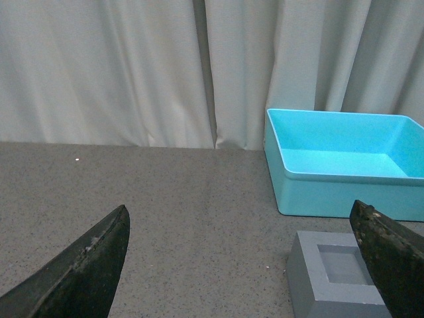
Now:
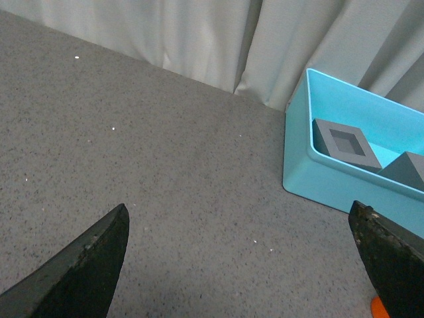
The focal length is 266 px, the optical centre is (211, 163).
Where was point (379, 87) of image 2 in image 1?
[332, 105]
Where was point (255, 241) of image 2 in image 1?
[267, 266]
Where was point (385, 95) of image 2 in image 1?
[340, 109]
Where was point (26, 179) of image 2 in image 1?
hidden
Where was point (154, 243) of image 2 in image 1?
[176, 293]
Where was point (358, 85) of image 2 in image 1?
[314, 109]
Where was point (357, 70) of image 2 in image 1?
[308, 98]
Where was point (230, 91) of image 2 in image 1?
[212, 147]
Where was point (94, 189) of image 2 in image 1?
hidden
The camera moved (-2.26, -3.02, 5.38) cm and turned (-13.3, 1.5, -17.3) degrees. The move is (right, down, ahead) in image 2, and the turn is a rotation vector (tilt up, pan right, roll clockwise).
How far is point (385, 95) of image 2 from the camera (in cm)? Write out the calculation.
Same point in image 1: (340, 109)
Lens distortion: small
With the camera's turn undone = (340, 109) rotated by (13.3, -1.5, 17.3) degrees = (359, 86)
Disparity in x = 359 − 385 = -26 px
Pixels from centre = 359 − 211 = 148 px
Depth = (focal length × move right − pixels from centre × move ahead) ÷ disparity = (266 × (-2.26) − 148 × 5.38) ÷ (-26) = (-601.16 − 796.24) ÷ (-26) = -1397.4 ÷ (-26) = 53.7 cm
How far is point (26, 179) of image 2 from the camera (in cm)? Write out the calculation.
Same point in image 1: hidden, so can't triangulate
Depth ≈ 32.3 cm
